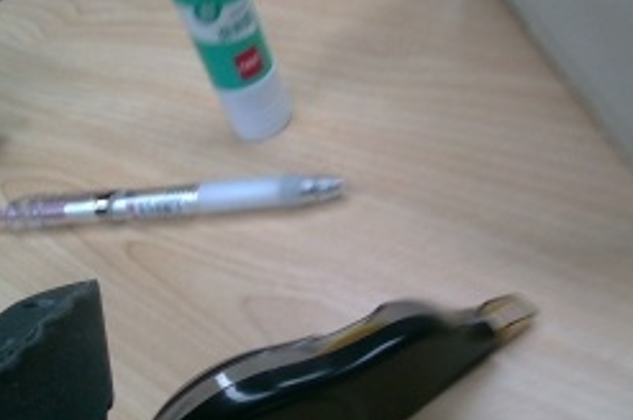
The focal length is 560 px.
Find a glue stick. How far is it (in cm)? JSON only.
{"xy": [229, 39], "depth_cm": 18.9}
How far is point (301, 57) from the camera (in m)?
0.252
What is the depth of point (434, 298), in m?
0.164
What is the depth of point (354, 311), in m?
0.168
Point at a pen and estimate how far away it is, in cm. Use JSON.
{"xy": [170, 198], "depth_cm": 20.3}
